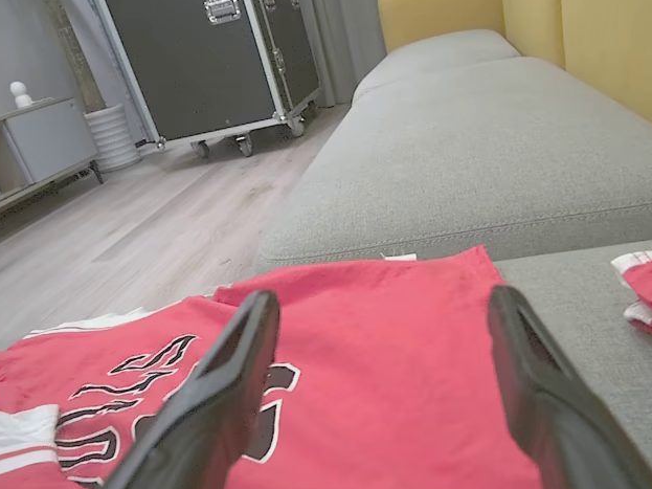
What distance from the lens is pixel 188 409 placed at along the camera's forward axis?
80 millimetres

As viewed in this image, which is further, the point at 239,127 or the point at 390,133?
the point at 239,127

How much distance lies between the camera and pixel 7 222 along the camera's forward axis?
2754mm

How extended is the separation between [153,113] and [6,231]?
898mm

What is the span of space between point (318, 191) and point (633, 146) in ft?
1.306

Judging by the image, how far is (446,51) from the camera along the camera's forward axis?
1905mm

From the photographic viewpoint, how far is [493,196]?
0.558 m

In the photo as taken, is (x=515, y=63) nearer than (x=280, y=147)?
Yes

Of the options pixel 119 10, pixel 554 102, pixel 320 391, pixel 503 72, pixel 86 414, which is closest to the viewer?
pixel 320 391

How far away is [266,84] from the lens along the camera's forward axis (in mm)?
2586

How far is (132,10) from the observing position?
2.566 m

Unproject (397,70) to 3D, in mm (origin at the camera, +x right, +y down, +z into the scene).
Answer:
(248, -604, 1802)

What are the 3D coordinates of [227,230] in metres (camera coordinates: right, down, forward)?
(-0.328, -0.044, 1.777)

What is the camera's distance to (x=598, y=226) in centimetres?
50.2

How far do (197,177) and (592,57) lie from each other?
1944 millimetres

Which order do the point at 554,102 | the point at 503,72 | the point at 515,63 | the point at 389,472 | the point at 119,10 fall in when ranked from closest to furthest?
the point at 389,472 → the point at 554,102 → the point at 503,72 → the point at 515,63 → the point at 119,10

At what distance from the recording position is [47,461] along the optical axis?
10.12 inches

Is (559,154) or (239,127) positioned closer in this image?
(559,154)

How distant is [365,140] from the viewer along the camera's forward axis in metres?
0.865

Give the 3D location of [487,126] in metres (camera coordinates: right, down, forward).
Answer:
(0.236, -0.174, 0.745)

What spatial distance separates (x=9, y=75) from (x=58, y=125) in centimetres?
48.9

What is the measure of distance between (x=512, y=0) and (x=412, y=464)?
228.0 cm

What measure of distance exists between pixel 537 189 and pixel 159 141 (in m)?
2.575
